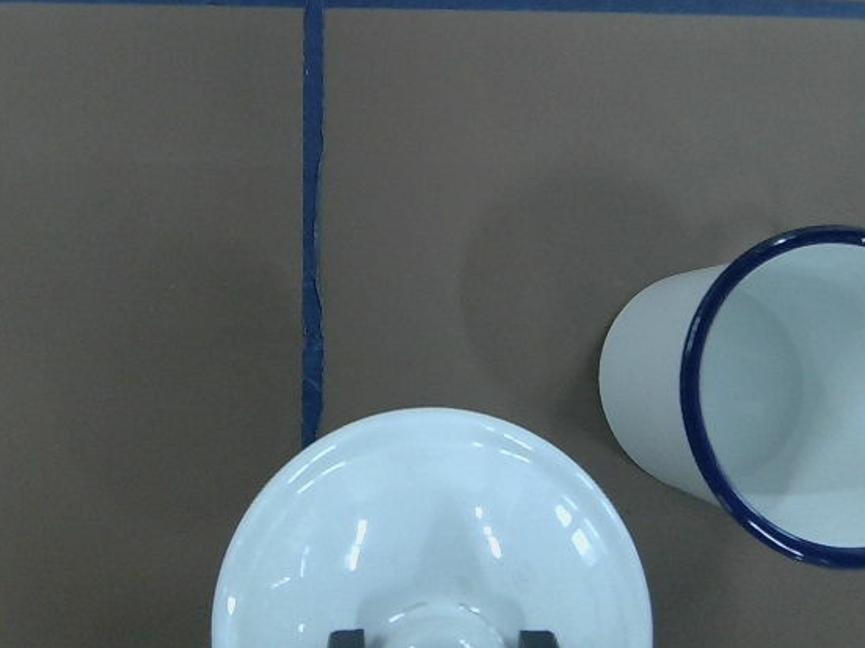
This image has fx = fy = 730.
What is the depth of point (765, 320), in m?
0.334
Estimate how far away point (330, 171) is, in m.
0.335
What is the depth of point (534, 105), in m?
0.343
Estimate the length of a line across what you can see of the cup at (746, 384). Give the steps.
Real size: about 8.8 cm
Endpoints: (746, 251), (746, 527)
Apparent size = 527 - 251 = 276 px
